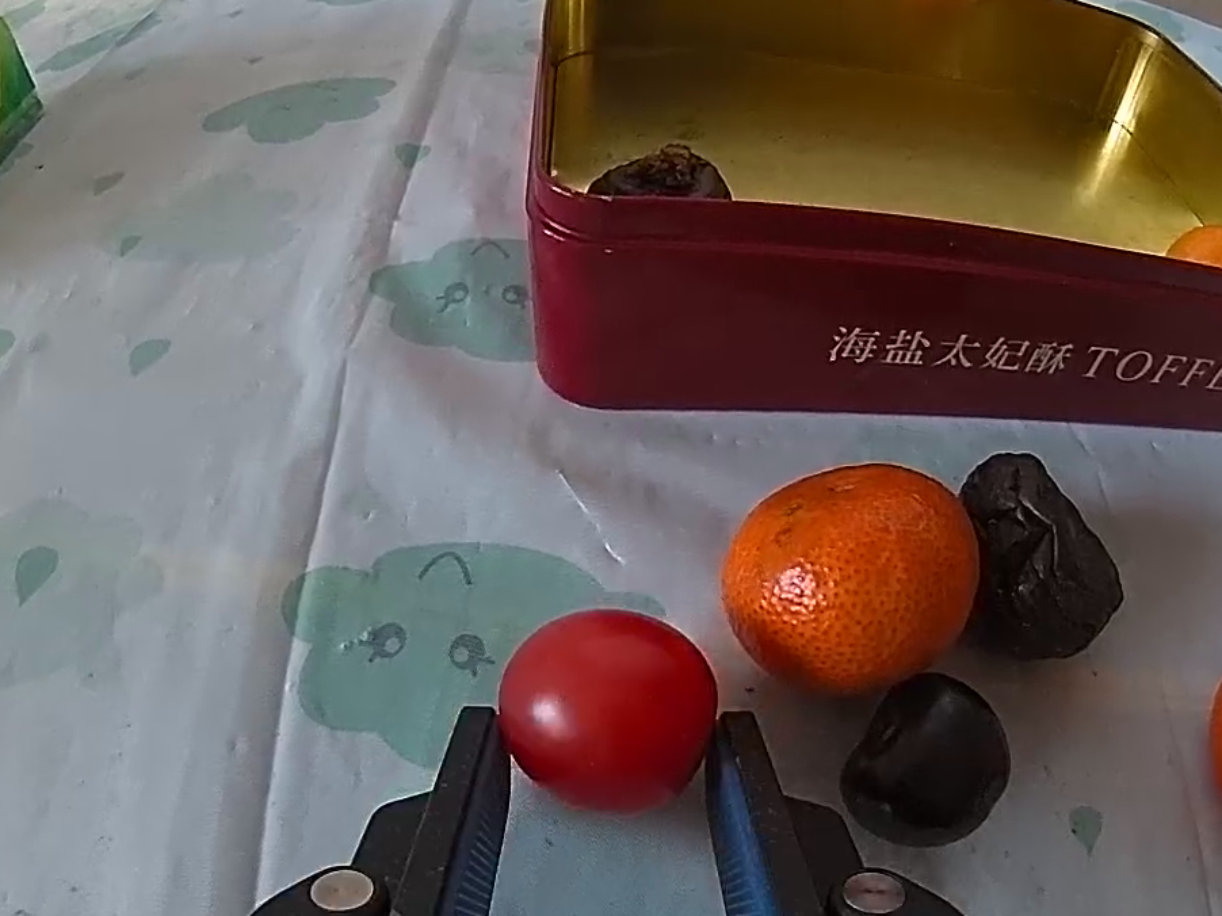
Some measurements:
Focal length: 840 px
[request] Estimate how far from the lens the red tomato is. Reply in plain English.
[reply] Roughly 4.2 inches from the viewpoint.
[request] Planning a pinch grasp: is the red tomato narrower than the 0.5 inches finger gap? True or false?
[reply] false
[request] Give the depth of the dark brown wrinkled fruit at pixel 1054,591 relative to the camera. Reply in plain English.
[reply] Looks like 4.8 inches.
